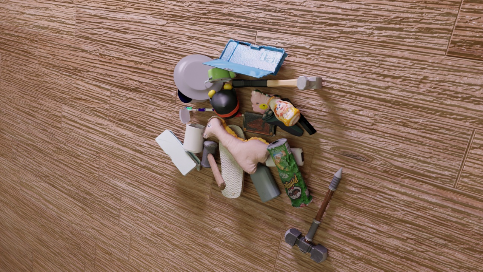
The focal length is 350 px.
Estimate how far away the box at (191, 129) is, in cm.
132.3
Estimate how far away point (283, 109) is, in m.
1.05
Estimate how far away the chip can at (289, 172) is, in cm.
111.5
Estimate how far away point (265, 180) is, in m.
1.19
